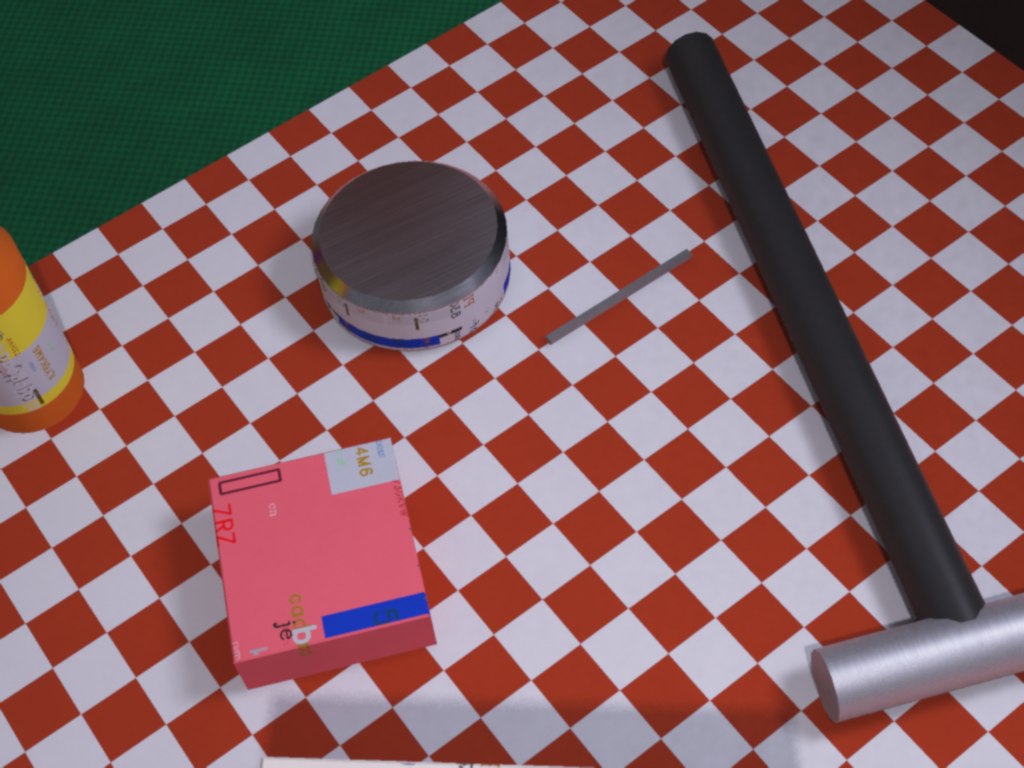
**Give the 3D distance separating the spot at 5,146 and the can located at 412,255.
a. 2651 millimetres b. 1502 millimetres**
b

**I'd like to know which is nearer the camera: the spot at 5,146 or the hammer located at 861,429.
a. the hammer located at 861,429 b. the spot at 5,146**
a

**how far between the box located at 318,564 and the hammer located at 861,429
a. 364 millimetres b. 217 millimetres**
b

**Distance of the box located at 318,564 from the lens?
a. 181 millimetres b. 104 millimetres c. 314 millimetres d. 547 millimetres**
d

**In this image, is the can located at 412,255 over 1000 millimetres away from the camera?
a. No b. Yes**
a

